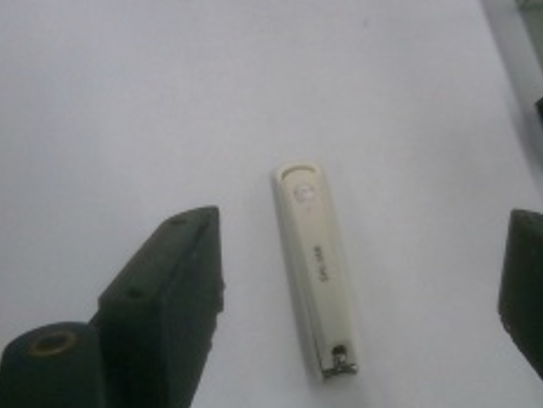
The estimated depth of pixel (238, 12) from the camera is 19.4 cm.
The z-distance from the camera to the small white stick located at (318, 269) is 15.6 cm.
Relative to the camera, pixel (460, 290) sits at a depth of 16.9 cm.
